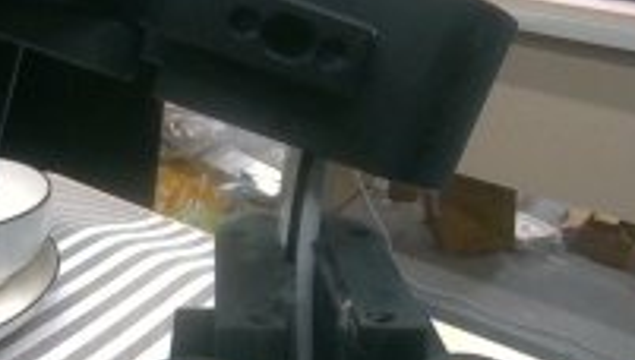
Find the distance between the surface at <598, 244> and the surface at <222, 162>. A rough figure will do.
=> 46 in
Find the distance between the surface at <383, 317> and the camera. A rough figure will do.
=> 4 in
is the surface at <345, 348> nearer to camera compared to the surface at <598, 244>
=> yep
quick q: the surface at <238, 61> farther from cam than the surface at <222, 162>?
=> nope
Tell me if the surface at <633, 93> is beyond 36 in from the camera.
=> yep
From this vantage point, how far off is the surface at <424, 96>? A rough figure will do.
=> 3 in
In three-dimensional space, how far apart are the surface at <424, 96> and the surface at <633, 93>? A rough figure will do.
=> 62 in
